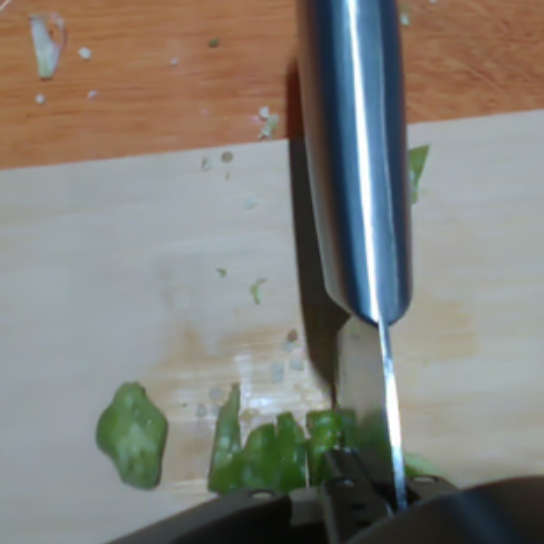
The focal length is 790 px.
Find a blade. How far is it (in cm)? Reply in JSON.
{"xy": [367, 371], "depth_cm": 18.0}
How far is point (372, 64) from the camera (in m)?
0.169
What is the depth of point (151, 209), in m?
0.270
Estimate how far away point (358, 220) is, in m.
0.168
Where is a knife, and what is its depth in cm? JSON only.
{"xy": [351, 67], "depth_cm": 16.9}
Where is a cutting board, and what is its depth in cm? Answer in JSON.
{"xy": [39, 285], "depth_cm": 26.7}
